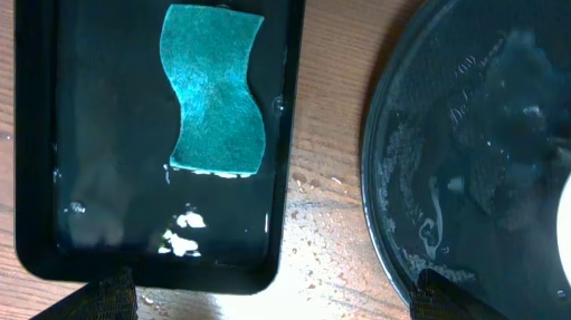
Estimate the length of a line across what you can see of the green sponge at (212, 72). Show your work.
Actual size ≈ 11.2 cm
Endpoints: (211, 7), (214, 172)
Apparent size = √((214 - 211)² + (172 - 7)²) = 165 px
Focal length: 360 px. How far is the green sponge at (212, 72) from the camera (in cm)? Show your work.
Depth = focal length × actual size / apparent size = 360 × 11.2 / 165 = 24.4 cm
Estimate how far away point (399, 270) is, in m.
0.295
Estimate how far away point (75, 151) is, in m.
0.281
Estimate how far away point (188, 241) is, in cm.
29.5
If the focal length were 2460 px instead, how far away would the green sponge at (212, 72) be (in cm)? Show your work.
Depth = focal length × actual size / apparent size = 2460 × 11.2 / 165 = 167.0 cm
